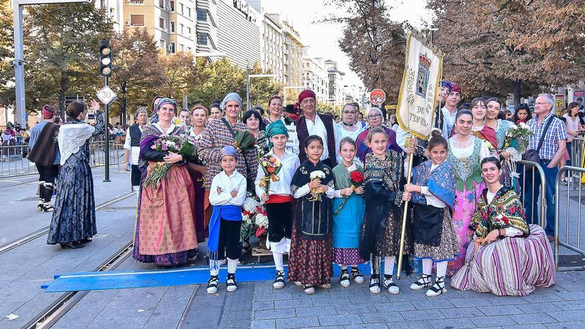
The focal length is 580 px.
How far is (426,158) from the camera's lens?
260 inches

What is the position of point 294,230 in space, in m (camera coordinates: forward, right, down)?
(5.73, 0.02, 0.65)

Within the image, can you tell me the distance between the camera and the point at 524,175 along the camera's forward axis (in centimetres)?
711

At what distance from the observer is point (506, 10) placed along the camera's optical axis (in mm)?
12335

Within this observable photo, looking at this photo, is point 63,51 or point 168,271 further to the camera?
point 63,51

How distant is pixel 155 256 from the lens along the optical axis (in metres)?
6.62

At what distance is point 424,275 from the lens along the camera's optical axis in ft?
18.7

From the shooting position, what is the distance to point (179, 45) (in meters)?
66.3

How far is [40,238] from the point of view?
8.72 metres

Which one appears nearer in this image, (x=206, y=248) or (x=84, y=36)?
(x=206, y=248)

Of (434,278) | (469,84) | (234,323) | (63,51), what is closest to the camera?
(234,323)

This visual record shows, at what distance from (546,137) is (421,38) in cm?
284

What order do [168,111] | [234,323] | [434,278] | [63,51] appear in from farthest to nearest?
[63,51] → [168,111] → [434,278] → [234,323]

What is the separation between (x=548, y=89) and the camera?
27.5 m

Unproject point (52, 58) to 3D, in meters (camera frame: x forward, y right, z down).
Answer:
(30.46, -12.27, -5.45)

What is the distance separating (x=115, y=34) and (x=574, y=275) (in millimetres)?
35257

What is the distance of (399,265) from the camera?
561 cm

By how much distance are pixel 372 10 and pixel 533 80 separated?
26.3 ft

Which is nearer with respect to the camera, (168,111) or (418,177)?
(418,177)

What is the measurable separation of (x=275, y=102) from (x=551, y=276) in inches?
180

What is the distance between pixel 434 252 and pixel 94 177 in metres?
15.8

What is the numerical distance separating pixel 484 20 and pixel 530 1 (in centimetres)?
325

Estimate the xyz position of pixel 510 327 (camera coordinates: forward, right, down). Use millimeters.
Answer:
(4476, 1714, 1282)
